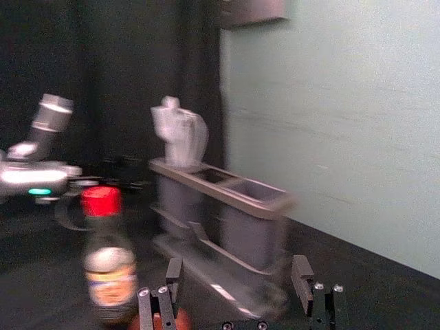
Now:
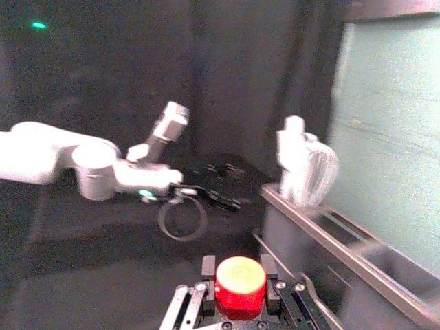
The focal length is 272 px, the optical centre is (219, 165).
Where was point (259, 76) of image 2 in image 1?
[154, 77]
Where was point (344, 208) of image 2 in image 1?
hidden
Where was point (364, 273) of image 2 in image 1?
[226, 198]
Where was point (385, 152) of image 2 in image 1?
[270, 134]
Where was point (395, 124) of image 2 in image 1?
[273, 109]
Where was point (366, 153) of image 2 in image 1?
[257, 137]
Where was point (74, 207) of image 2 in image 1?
out of view
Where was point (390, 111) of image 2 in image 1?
[268, 99]
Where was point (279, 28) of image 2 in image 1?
[165, 32]
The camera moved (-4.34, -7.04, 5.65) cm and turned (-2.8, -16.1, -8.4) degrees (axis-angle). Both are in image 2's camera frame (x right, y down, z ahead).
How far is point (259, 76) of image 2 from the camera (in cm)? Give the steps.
In image 1: (154, 77)
Lens distortion: small
Without the rotation = (154, 77) rotated by (2.8, 16.1, 8.4) degrees = (245, 61)
Parallax in y = 61 - 76 = -15 px
Pixels from centre = 61 - 165 = -104 px
Depth = (focal length * move down - pixels from centre * move ahead) / parallax = (272 * (-7.04) - (-104) * 5.65) / (-15) = (-1914.88 - (-587.6)) / (-15) = -1327.28 / (-15) = 88.5 cm
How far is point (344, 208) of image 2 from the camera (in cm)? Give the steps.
In image 1: hidden, so can't triangulate
Estimated depth ≈ 94.7 cm
